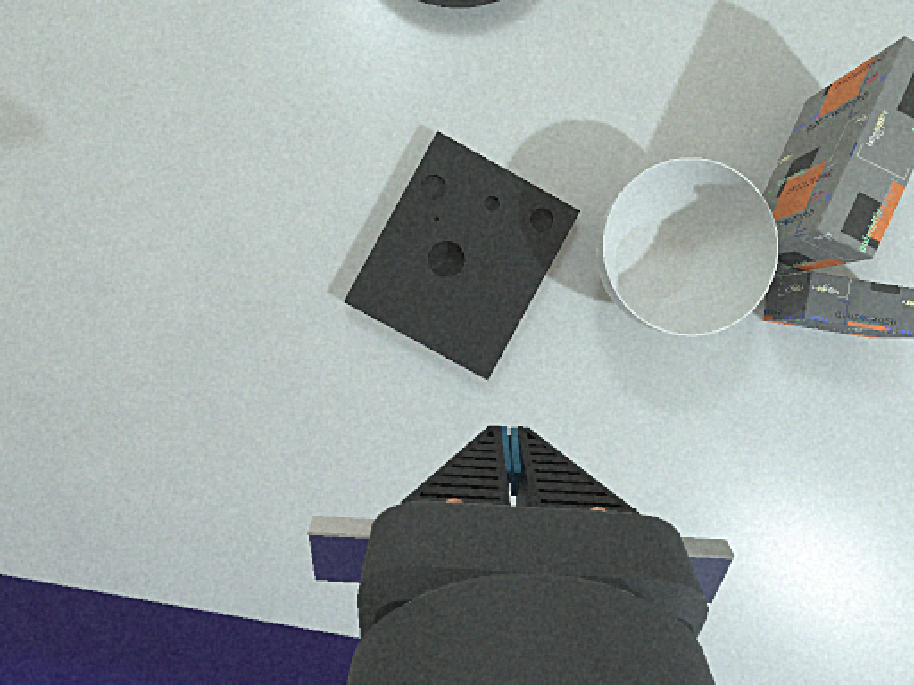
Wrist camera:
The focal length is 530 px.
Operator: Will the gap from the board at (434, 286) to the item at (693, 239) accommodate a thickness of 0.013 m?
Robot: Yes
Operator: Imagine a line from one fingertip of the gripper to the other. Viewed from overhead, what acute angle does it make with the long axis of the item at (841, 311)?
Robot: About 6 degrees
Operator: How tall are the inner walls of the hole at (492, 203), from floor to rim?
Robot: About 0.006 m
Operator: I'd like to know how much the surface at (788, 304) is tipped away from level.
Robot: About 90 degrees
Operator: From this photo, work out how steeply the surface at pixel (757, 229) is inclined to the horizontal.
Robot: About 81 degrees
